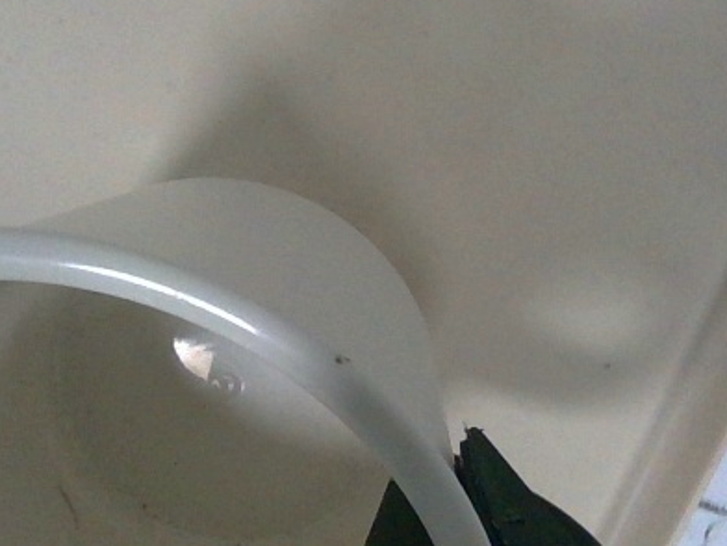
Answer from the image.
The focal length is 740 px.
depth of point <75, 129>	17.6 cm
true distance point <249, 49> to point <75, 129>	4.6 cm
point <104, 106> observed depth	17.5 cm
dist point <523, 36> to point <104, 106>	10.0 cm
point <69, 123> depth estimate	17.6 cm
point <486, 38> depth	17.1 cm
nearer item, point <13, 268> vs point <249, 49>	point <13, 268>
